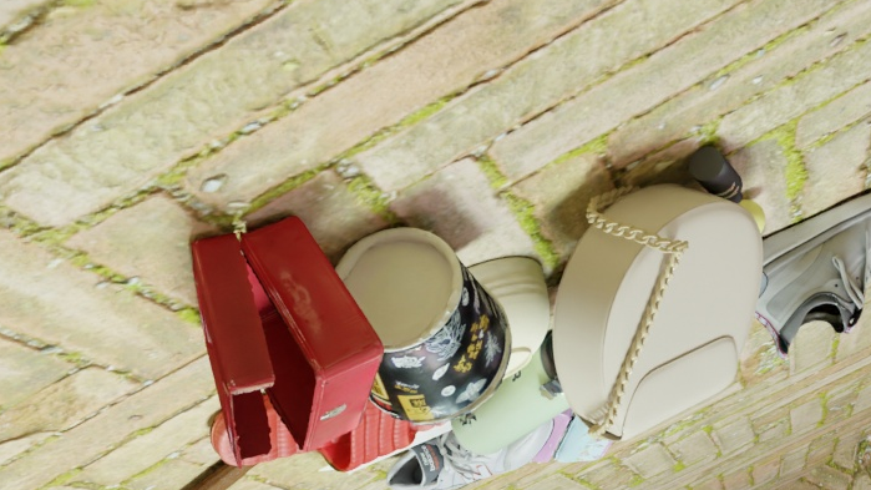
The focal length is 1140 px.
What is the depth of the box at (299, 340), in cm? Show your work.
Edges: (276, 220), (312, 450)
Actual size parallel to the image plane ≈ 16.7 cm
Size in the image = √((312 - 276)² + (450 - 220)²) = 233 px
Distance from the camera = focal length · actual size / size in the image = 1140 · 16.7 / 233 = 81.7 cm
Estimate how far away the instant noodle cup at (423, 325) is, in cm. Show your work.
Edges: (400, 226), (454, 417)
Actual size parallel to the image plane ≈ 15.4 cm
Size in the image = √((454 - 400)² + (417 - 226)²) = 198 px
Distance from the camera = focal length · actual size / size in the image = 1140 · 15.4 / 198 = 88.7 cm
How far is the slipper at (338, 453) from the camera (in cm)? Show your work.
Edges: (211, 421), (444, 431)
Actual size parallel to the image plane ≈ 22.5 cm
Size in the image = √((444 - 211)² + (431 - 421)²) = 233 px
Distance from the camera = focal length · actual size / size in the image = 1140 · 22.5 / 233 = 110.1 cm
